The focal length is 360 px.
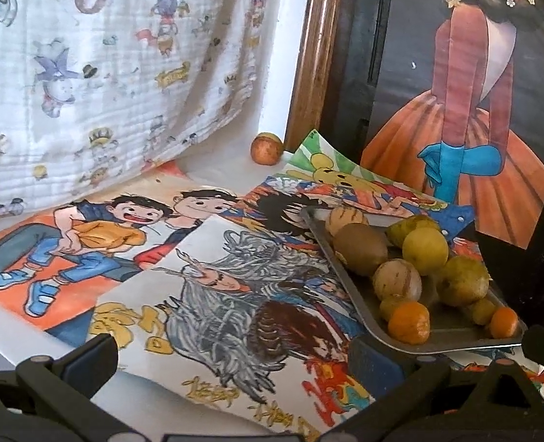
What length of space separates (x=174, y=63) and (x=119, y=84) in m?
0.10

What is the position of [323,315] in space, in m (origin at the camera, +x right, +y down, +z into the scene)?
(0.042, 0.074, 0.277)

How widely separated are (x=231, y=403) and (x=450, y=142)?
0.97 meters

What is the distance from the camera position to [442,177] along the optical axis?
0.96 m

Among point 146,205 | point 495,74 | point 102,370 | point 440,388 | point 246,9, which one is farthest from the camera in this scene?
point 495,74

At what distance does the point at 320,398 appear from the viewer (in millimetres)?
193

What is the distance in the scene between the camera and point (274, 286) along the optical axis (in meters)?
0.31

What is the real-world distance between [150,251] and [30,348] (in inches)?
6.39

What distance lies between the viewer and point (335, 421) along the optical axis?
0.18m

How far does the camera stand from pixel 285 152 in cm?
84.5

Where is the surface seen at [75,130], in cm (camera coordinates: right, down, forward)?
(-18.8, -9.2, 30.7)

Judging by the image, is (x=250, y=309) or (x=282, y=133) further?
(x=282, y=133)

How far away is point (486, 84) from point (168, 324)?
3.353 ft

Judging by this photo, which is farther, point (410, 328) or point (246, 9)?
point (246, 9)

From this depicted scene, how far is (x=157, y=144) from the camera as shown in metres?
0.46

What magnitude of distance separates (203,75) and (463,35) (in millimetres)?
766

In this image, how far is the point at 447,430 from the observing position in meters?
0.06

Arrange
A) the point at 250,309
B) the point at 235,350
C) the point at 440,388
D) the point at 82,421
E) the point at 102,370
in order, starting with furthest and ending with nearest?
the point at 250,309, the point at 235,350, the point at 102,370, the point at 440,388, the point at 82,421

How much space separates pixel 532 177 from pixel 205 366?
1.08 meters

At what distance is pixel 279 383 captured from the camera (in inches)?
7.51

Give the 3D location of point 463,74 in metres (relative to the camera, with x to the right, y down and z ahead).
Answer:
(0.541, -0.414, 0.853)

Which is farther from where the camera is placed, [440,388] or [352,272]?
[352,272]

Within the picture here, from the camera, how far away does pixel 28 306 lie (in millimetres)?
207
